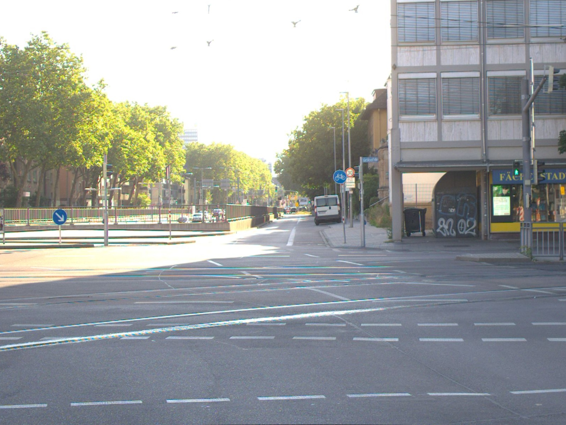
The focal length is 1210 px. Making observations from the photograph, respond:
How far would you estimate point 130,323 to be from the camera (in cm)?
1572

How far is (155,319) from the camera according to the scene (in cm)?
1627

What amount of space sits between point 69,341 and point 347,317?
13.2 ft

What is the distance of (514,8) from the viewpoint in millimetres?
48994

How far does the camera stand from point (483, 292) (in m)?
20.4

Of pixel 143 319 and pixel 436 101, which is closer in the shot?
pixel 143 319

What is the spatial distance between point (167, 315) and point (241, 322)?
5.07 feet

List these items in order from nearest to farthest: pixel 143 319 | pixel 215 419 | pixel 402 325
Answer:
pixel 215 419 < pixel 402 325 < pixel 143 319

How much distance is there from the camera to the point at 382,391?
9.96 metres

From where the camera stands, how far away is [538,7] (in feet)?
161

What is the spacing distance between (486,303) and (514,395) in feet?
27.7

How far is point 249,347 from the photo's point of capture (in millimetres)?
12917

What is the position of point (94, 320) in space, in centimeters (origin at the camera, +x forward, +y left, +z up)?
(1610, 250, -142)

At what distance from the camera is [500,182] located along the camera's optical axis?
4914 centimetres

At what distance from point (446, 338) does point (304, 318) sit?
9.51 feet

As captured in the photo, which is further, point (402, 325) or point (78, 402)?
point (402, 325)

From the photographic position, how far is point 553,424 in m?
8.51

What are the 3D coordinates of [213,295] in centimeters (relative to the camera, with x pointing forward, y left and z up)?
(2047, 117, -139)

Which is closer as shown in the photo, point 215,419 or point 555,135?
point 215,419

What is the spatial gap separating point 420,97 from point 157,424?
42.0 meters

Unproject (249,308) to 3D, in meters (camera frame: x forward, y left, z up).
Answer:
(17.91, 0.50, -1.40)

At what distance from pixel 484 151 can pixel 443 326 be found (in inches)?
1387

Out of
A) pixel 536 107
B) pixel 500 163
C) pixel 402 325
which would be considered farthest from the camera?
pixel 500 163
